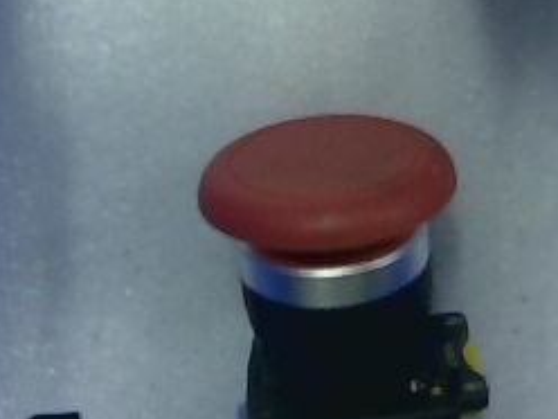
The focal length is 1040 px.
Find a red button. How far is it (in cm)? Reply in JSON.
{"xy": [322, 188], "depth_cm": 14.9}
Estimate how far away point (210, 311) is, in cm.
18.2
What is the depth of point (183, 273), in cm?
18.0
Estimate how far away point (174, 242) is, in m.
0.178
